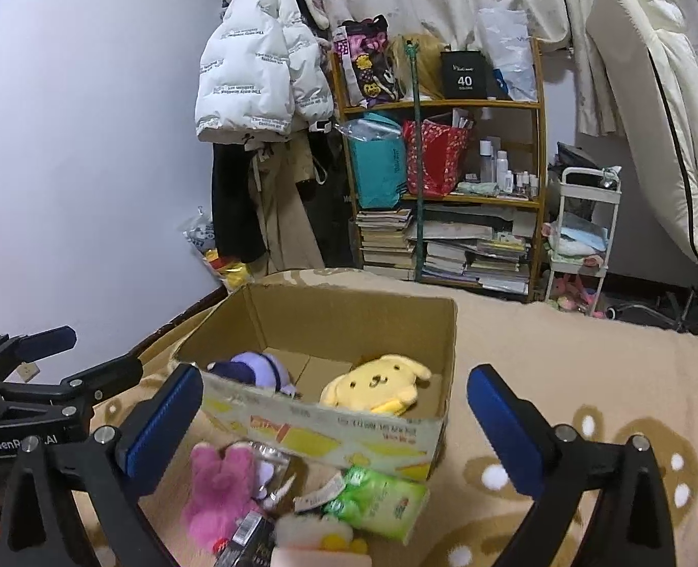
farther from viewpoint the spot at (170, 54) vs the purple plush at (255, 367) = spot at (170, 54)
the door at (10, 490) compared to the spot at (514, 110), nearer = can't see any door
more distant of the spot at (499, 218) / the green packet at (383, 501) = spot at (499, 218)
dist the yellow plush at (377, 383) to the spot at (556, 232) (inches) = 32.2
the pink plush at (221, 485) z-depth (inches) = 8.2
